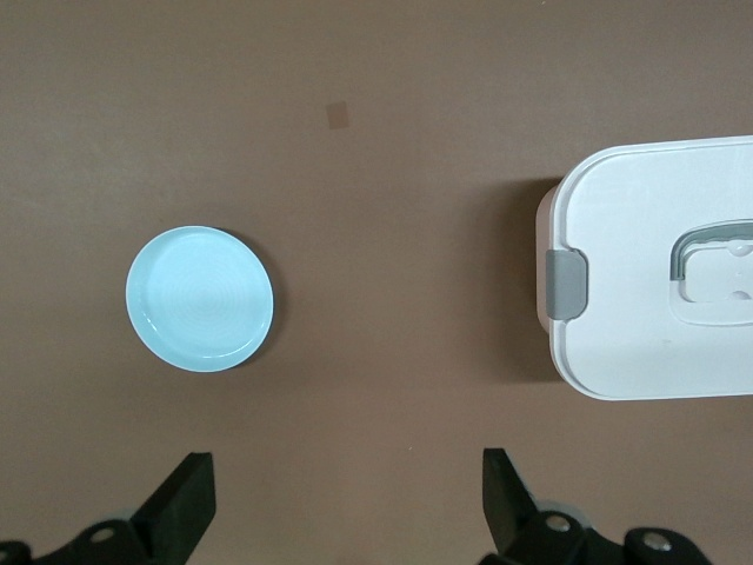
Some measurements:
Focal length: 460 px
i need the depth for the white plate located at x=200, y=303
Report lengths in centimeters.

Looks like 58.1 cm.

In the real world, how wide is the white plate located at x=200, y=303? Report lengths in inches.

7.3 in

